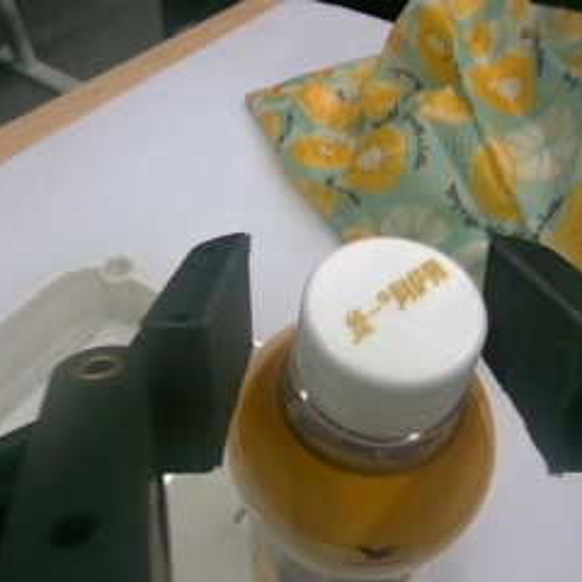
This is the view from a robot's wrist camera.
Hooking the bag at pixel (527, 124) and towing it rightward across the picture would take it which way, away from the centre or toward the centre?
Away from the centre

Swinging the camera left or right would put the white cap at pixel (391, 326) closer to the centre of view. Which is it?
Right

